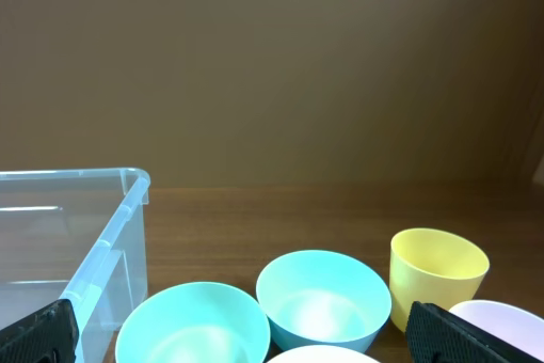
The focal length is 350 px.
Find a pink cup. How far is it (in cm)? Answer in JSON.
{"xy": [513, 325], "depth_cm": 23.9}
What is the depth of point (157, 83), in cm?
55.7
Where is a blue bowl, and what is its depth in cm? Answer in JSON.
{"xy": [323, 297], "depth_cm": 36.6}
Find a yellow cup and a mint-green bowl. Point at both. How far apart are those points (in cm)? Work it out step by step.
Yellow cup: pixel (440, 263), depth ≈ 33.8 cm
Mint-green bowl: pixel (193, 340), depth ≈ 31.7 cm
Gap across the image ≈ 24.7 cm
Depth gap = 33.8 − 31.7 = 2.1 cm
Distance = √(gap across the image² + depth gap²) = √(24.7² + 2.1²) = 24.8 cm
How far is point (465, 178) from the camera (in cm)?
66.2
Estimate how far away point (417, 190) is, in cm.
61.8
